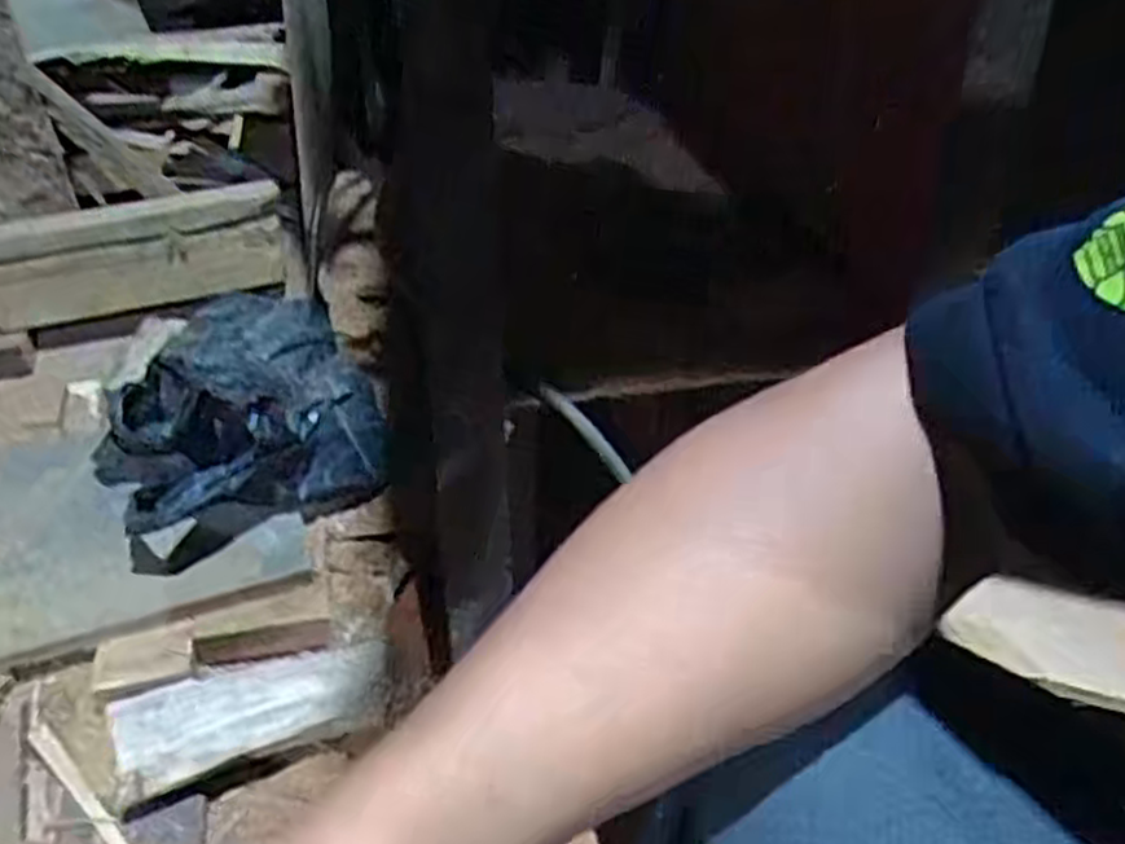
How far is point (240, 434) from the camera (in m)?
0.81
